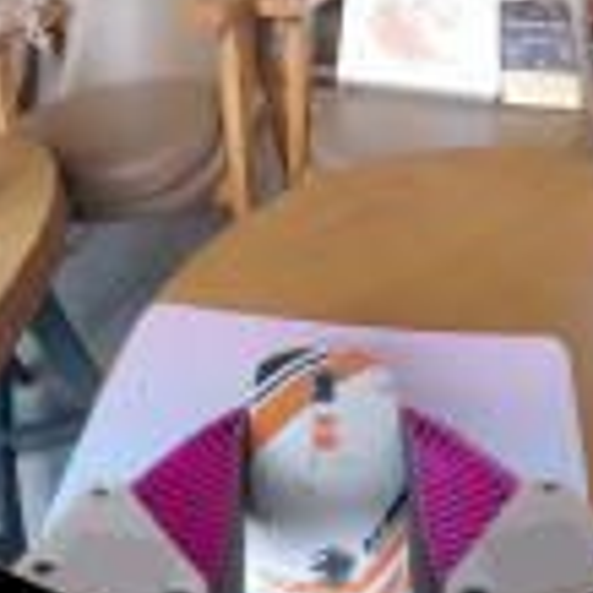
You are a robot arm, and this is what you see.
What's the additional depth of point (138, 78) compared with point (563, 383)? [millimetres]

It's 684 millimeters deeper.

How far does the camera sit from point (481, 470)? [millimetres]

114 millimeters.

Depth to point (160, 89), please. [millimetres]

Close to 860 millimeters.

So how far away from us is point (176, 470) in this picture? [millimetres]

Roughly 120 millimeters from the viewpoint.

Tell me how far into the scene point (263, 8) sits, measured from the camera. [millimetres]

The camera is 581 millimeters from point (263, 8).

